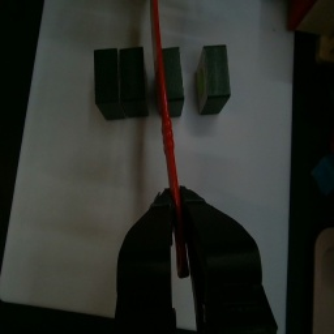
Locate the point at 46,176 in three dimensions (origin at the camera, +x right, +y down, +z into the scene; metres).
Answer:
(-0.121, 0.007, 0.201)

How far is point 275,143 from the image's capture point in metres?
0.211

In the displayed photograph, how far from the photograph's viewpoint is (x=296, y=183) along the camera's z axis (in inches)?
8.20

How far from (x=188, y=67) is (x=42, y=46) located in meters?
0.154

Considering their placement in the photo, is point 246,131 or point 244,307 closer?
point 244,307

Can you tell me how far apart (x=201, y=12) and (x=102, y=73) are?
0.121 meters

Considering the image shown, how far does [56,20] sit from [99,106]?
103 millimetres

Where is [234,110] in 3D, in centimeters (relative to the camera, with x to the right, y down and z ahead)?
(6.8, -4.5, 21.2)

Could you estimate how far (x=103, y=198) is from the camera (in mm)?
201

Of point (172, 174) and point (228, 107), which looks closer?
point (172, 174)

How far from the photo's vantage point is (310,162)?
0.211 meters

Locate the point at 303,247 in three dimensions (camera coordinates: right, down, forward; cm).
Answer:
(13.6, 6.0, 20.3)

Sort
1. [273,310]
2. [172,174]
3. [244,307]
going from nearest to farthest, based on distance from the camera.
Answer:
[244,307], [172,174], [273,310]

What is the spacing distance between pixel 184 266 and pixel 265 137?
5.99 inches

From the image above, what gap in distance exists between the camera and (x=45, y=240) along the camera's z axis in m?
0.196

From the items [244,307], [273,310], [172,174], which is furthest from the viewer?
[273,310]

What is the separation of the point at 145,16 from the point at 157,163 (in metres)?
0.120

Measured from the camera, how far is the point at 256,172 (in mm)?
208

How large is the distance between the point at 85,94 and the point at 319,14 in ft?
0.775

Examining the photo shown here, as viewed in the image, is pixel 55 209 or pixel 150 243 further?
pixel 55 209

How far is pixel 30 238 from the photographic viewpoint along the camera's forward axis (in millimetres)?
195

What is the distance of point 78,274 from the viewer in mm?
194

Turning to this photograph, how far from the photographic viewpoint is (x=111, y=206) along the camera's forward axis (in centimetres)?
20.1
